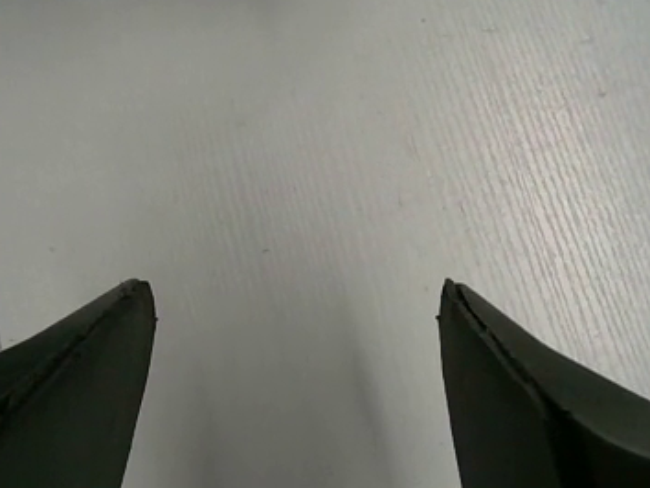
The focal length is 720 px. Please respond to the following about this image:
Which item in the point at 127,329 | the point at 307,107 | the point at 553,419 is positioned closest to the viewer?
the point at 553,419

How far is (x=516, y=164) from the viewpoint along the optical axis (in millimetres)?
305

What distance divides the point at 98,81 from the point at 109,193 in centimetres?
5.4

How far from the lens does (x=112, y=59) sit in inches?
13.18

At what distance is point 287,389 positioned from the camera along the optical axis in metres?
0.315

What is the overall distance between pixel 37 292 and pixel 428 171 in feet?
0.617

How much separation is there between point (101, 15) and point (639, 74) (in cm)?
24.4

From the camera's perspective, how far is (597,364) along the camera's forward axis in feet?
0.972

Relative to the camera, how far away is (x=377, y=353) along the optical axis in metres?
0.310

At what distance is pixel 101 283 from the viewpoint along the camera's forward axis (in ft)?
1.084

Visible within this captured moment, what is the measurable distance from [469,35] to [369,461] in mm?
188

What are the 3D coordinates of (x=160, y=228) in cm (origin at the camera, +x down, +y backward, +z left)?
(-0.7, -32.7, 7.5)

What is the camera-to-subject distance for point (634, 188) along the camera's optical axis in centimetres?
29.7

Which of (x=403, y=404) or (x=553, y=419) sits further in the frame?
(x=403, y=404)

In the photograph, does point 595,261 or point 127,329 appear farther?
point 595,261

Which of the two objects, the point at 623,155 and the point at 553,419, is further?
the point at 623,155

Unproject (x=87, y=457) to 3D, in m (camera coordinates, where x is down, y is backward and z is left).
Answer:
(0.033, -0.111, 0.037)

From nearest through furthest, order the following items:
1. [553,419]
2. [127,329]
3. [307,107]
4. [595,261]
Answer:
[553,419] → [127,329] → [595,261] → [307,107]

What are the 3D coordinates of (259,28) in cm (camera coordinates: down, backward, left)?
(-9.8, -32.5, 3.0)

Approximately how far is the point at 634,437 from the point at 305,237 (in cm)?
24.9

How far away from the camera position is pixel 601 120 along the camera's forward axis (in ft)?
0.984

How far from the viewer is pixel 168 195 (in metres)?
0.328

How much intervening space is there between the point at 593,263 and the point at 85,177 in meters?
0.230
